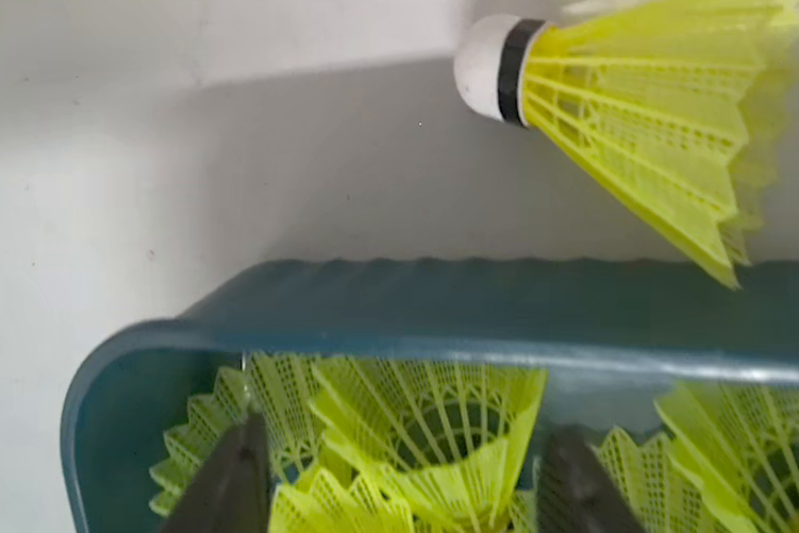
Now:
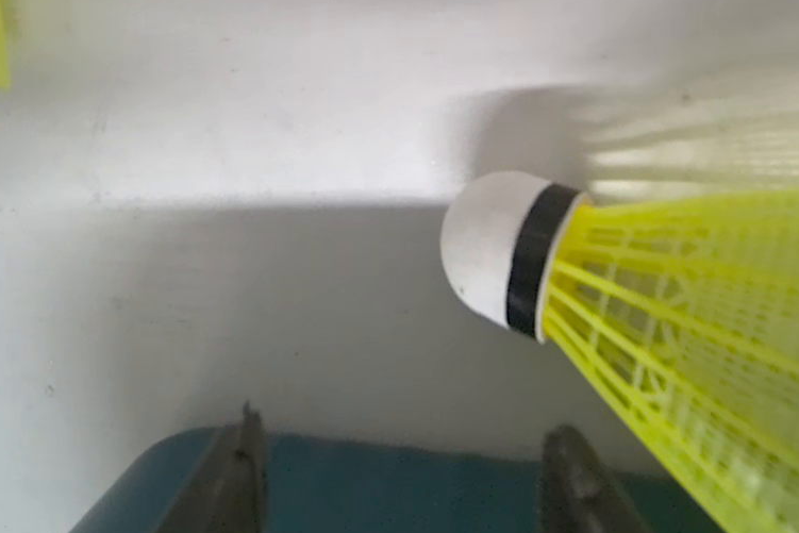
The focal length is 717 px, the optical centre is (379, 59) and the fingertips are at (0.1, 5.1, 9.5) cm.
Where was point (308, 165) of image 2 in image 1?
[356, 35]
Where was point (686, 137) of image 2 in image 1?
out of view
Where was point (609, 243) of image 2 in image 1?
[560, 54]
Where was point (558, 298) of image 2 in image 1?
[530, 97]
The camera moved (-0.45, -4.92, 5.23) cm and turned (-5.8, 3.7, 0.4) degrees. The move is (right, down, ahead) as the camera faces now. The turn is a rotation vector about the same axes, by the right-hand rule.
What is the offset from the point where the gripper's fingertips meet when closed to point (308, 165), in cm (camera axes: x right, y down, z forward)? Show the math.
Same point in image 1: (356, 35)
Lens distortion: small
Without the rotation = (356, 35) rotated by (5.8, -3.7, -0.4) degrees = (309, -38)
Parallax in y = -38 - 165 = -203 px
Pixels from centre = -38 - 59 = -97 px
Depth = (focal length * move down - pixels from centre * move ahead) / parallax = (717 * (-4.92) - (-97) * 5.23) / (-203) = (-3527.64 - (-507.31)) / (-203) = -3020.33 / (-203) = 14.9 cm
Right of the camera = (x - centre x) * depth / focal length = (308 - 379) * 14.9 / 717 = -1.5 cm
Down from the camera = (y - centre y) * depth / focal length = (165 - 59) * 14.9 / 717 = 2.2 cm
From the fingertips = (right, down, depth) - fingertips = (-1.5, 2.2, 14.9) - (0.1, 5.1, 9.5) = (-1.6, -2.9, 5.4) cm
Between the fingers? no
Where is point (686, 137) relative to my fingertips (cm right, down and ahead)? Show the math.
Same point in image 1: out of view, so can't triangulate
Depth ~ 13.1 cm
Right of the camera = (x - centre x) * depth / focal length = (686 - 379) * 13.1 / 717 = 5.6 cm
Down from the camera = (y - centre y) * depth / focal length = (137 - 59) * 13.1 / 717 = 1.4 cm
From the fingertips = (right, down, depth) - fingertips = (5.6, 1.4, 13.1) - (0.1, 5.1, 9.5) = (5.5, -3.7, 3.6) cm
Between the fingers? no
